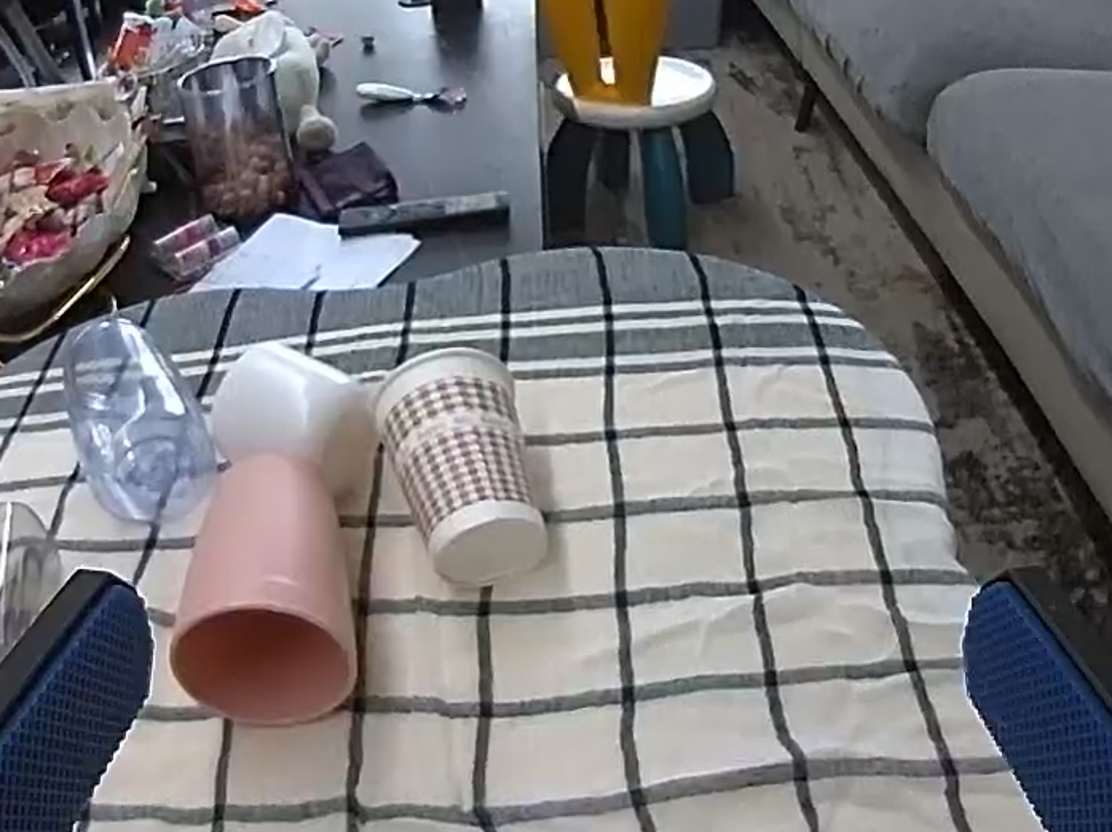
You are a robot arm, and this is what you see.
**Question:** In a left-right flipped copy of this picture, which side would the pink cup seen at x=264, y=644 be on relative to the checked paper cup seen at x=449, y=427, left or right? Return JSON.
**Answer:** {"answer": "right"}

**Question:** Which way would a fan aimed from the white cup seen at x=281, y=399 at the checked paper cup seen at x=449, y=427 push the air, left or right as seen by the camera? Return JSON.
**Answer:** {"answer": "right"}

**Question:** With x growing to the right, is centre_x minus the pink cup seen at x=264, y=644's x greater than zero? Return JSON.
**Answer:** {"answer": "yes"}

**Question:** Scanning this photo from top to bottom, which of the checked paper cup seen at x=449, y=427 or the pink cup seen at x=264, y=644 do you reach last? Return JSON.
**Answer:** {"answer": "the pink cup"}

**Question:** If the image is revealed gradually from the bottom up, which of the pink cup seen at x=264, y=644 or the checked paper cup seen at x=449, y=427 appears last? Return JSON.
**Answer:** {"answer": "the checked paper cup"}

